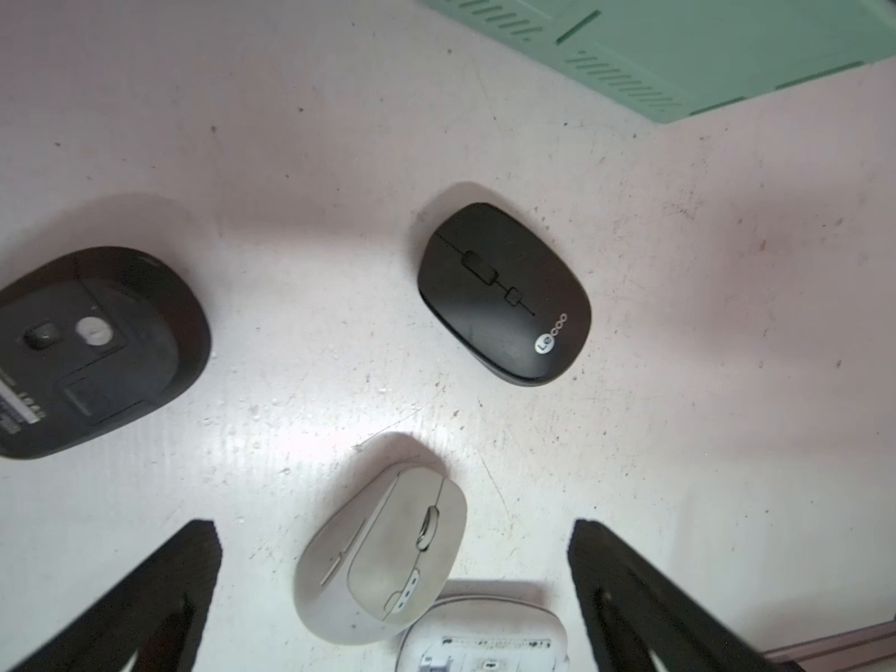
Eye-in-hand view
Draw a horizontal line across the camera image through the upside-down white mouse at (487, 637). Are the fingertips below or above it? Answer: above
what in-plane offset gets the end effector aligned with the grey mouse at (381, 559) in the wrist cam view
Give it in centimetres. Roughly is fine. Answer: left by 1 cm and down by 8 cm
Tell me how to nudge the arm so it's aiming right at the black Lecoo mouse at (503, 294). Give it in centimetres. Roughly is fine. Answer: right by 5 cm and up by 3 cm
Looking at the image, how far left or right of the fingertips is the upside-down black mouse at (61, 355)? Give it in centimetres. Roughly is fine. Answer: left by 11 cm
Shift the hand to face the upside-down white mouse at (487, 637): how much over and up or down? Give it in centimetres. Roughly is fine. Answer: right by 5 cm and down by 16 cm
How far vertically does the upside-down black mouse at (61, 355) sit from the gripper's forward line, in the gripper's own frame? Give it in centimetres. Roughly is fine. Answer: up by 2 cm
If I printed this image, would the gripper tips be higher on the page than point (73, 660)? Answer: yes
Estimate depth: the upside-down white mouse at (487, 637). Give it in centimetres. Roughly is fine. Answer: 22 cm
